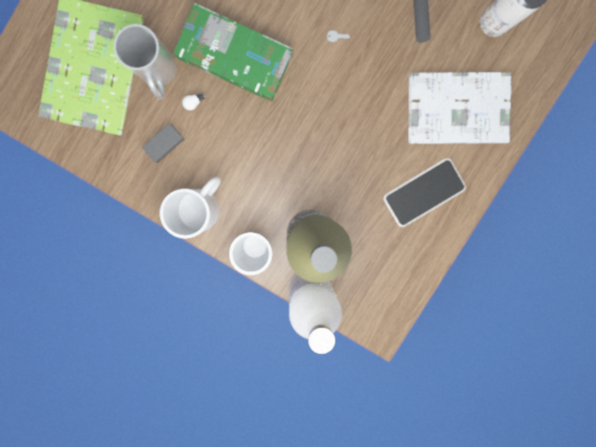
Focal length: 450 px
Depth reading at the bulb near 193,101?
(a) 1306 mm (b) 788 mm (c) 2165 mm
b
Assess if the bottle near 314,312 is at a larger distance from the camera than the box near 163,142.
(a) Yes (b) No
b
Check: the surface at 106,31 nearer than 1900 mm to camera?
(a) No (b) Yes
b
